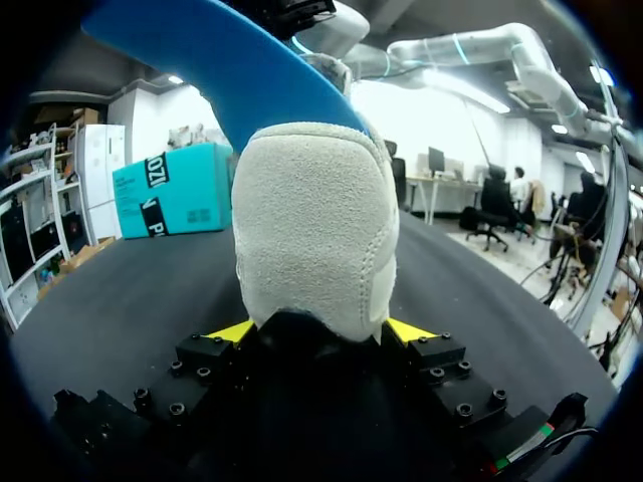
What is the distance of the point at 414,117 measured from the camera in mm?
2735

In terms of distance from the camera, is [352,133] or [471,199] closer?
[352,133]

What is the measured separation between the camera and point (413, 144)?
2898mm

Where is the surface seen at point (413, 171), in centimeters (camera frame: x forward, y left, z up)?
(306.5, -147.7, 122.1)

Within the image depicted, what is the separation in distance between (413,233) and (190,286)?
12.79 inches

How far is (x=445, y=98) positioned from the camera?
2.591 meters

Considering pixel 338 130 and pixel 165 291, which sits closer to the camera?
pixel 338 130

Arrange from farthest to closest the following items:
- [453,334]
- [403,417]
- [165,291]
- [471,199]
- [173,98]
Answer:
[471,199] > [173,98] > [165,291] > [453,334] > [403,417]

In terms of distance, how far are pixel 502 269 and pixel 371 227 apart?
2494 millimetres

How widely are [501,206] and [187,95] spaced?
509.6 cm

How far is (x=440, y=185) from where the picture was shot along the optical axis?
10.398ft

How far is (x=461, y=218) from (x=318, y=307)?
370.9 centimetres

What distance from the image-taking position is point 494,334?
0.364 feet

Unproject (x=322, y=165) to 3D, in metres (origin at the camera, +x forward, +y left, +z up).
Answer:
(0.076, 0.000, 0.031)

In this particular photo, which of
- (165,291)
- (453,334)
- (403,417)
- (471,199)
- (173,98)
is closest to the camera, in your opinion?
(403,417)

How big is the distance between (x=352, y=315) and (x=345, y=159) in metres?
0.065

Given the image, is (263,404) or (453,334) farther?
(453,334)

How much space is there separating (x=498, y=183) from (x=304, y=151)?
11.057 feet

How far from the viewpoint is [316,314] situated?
3.53 inches

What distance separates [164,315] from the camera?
0.137 metres

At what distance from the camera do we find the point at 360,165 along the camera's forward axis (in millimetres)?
76

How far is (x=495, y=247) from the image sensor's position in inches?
84.68

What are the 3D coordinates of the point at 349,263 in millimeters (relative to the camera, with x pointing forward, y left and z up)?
(83, -11, -7)
